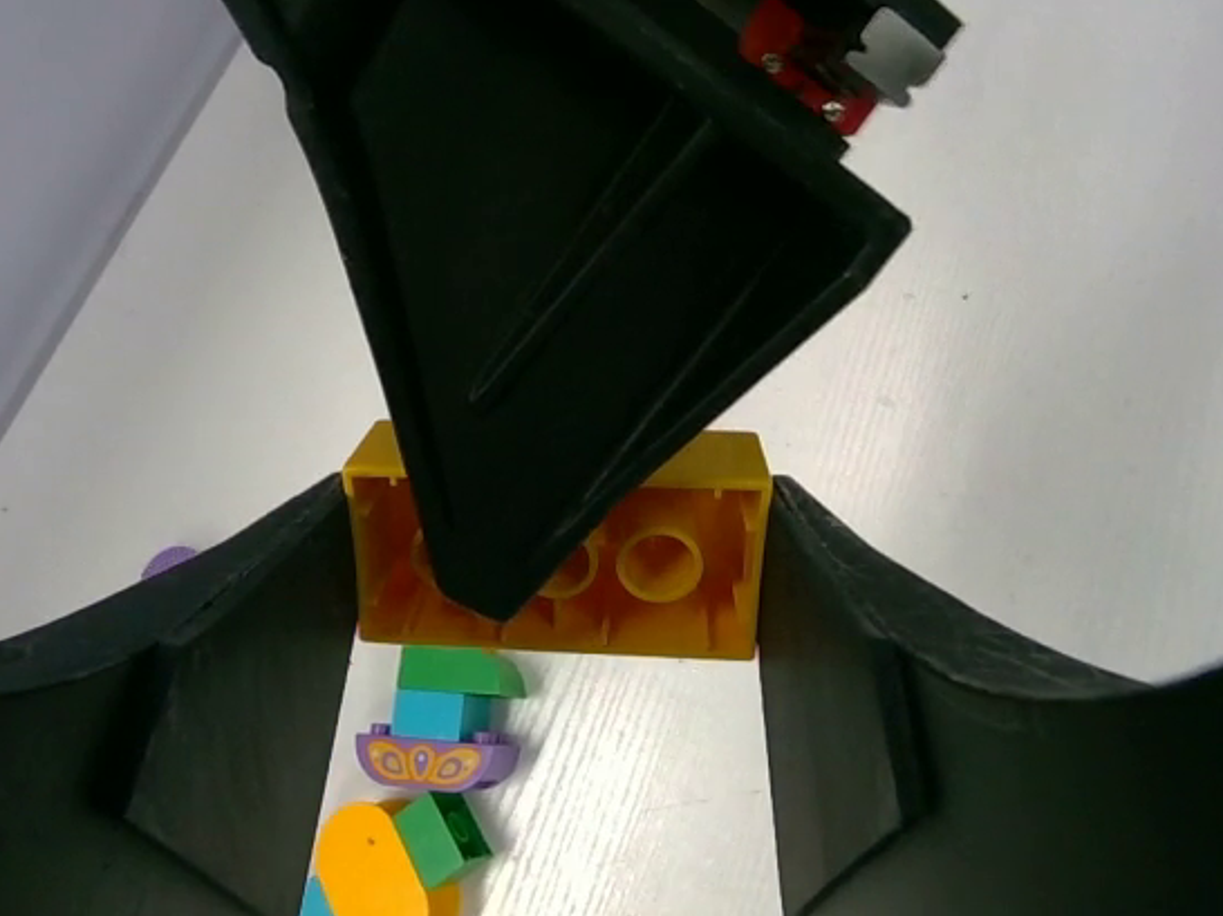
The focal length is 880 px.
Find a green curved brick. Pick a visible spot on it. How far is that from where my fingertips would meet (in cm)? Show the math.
Where the fingertips would meet: pixel (548, 499), depth ≈ 14.9 cm
Green curved brick: pixel (467, 670), depth ≈ 36.4 cm
Ahead = object depth − fingertip depth = 36.4 − 14.9 = 21.5 cm
Right of the fingertips ≈ -4.2 cm
Down from the fingertips ≈ 9.6 cm
Straight-line distance = √(ahead² + right² + down²) = √(21.5² + (-4.2)² + 9.6²) = 23.9 cm
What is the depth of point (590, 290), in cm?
10.4
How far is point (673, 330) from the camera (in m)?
0.107
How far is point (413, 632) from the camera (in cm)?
14.0
